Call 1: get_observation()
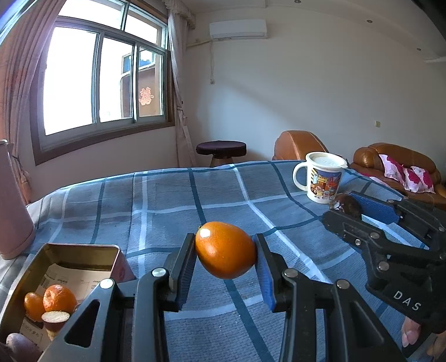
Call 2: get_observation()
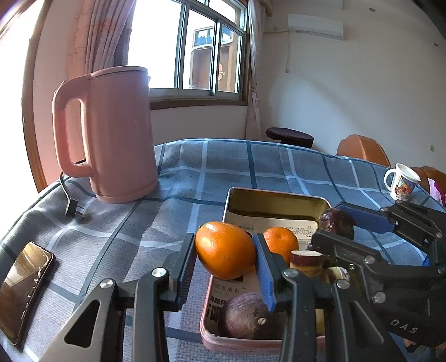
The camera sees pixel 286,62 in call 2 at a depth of 2.07 m.
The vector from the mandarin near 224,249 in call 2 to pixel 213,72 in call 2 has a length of 1.95 m.
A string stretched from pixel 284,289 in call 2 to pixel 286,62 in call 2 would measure 2.83 m.
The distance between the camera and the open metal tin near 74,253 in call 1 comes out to 0.17 m.
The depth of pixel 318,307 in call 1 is 0.06 m.
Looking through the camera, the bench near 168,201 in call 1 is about 0.34 m away.
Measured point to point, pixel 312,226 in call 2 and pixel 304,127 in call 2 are 2.49 m apart.
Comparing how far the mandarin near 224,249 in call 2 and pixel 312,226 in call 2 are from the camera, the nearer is the mandarin near 224,249 in call 2.
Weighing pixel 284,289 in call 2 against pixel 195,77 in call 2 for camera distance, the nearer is pixel 284,289 in call 2.
